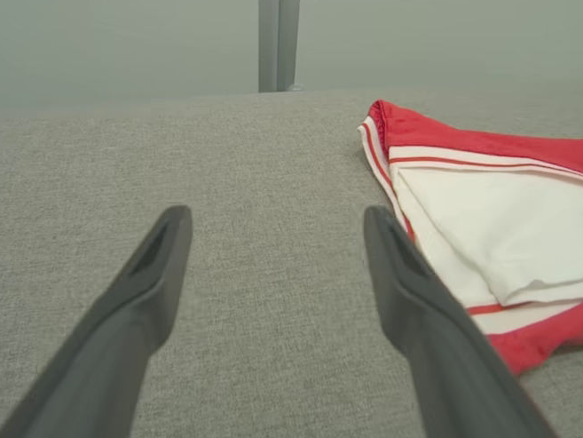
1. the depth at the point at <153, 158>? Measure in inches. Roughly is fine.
12
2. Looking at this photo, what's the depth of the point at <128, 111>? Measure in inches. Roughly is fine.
15
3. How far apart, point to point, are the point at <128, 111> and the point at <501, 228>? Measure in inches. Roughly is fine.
12
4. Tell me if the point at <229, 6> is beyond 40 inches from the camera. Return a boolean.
False
